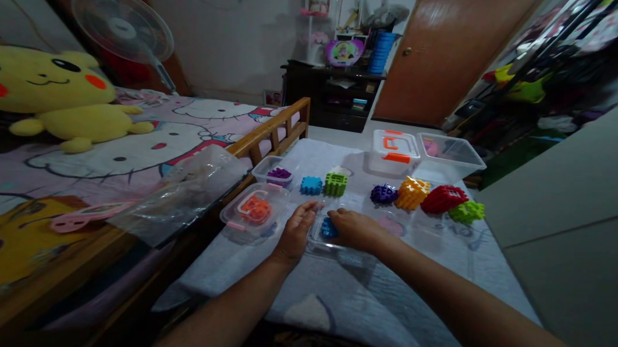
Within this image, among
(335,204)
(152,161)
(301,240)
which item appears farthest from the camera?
(152,161)

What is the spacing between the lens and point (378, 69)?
150.0cm

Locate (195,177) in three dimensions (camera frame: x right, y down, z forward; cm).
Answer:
(-25.4, 1.0, 42.5)

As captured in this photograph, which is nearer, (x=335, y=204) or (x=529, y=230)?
(x=335, y=204)

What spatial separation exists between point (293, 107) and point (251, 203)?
0.652 metres

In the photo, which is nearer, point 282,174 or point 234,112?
point 282,174

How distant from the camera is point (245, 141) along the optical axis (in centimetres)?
56.1

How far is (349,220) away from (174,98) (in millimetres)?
1506

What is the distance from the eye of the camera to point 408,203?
0.457 m

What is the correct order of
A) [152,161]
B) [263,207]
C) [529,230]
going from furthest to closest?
[529,230]
[152,161]
[263,207]

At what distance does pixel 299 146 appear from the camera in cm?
70.6

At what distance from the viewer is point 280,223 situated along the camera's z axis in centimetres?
43.0

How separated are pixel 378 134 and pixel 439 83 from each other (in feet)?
6.370

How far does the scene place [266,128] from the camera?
0.656m

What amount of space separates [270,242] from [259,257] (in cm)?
3.8

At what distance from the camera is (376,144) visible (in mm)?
551

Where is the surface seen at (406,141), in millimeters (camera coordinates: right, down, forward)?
(328, -141, 579)

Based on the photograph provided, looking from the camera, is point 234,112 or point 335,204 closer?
point 335,204

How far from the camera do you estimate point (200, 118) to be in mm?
999

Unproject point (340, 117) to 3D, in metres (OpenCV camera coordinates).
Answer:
(0.327, -0.776, 1.807)

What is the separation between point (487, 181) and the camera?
1273 millimetres

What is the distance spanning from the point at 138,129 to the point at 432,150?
5.456ft

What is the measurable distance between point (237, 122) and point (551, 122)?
1675 millimetres
